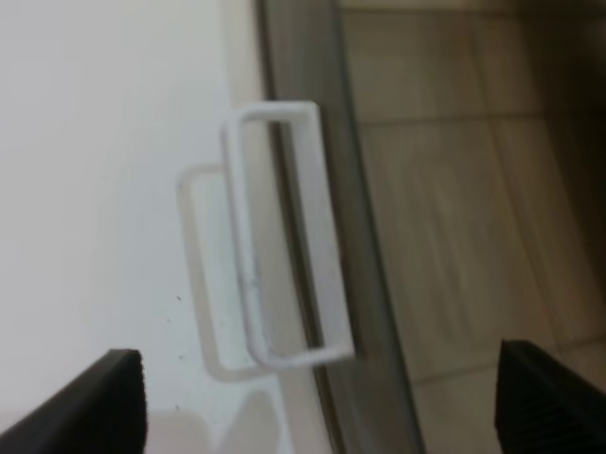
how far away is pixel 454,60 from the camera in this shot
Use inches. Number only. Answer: 12.7
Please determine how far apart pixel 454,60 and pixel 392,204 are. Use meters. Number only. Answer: 0.098
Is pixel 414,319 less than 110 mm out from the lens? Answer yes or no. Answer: no
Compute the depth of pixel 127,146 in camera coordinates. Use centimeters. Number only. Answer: 25.4
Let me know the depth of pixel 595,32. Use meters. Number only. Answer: 0.362
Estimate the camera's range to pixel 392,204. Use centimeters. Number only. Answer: 28.9
